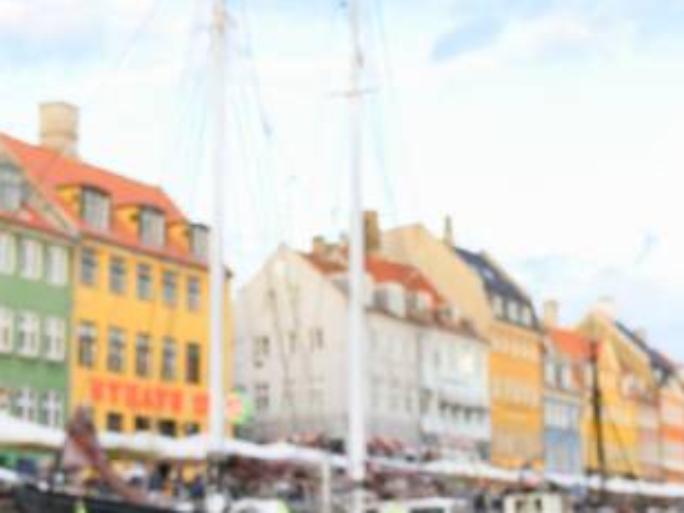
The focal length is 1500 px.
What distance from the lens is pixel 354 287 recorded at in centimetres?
3315

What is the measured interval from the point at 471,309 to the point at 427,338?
6144mm

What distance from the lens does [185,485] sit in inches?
1649

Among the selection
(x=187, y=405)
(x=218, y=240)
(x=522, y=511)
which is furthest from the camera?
(x=187, y=405)

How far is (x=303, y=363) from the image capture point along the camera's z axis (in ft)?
207

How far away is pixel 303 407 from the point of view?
60560mm

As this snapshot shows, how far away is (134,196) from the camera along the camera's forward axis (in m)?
54.7

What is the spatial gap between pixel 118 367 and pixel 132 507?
23363 millimetres

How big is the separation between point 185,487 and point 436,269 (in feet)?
120

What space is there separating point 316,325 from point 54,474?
36168 millimetres

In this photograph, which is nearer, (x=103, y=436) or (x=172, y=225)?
(x=103, y=436)

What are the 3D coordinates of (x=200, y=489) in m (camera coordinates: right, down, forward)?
(-3.08, 5.10, 32.78)

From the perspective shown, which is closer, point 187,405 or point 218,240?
point 218,240

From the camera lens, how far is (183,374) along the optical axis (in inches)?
2041

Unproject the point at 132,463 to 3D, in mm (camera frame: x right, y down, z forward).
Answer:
(-5754, 5685, 41388)

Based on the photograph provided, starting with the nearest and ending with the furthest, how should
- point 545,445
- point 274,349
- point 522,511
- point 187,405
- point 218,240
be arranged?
point 218,240
point 522,511
point 187,405
point 274,349
point 545,445

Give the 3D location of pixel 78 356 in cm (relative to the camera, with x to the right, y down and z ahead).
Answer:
(-824, 317, 4775)

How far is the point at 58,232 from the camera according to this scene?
47.9 meters

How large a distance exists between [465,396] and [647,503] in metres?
9.95

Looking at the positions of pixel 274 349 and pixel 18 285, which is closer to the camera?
pixel 18 285

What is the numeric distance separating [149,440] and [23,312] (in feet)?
41.8

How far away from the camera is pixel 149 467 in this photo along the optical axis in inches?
1634

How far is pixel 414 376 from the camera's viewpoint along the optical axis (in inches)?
2647
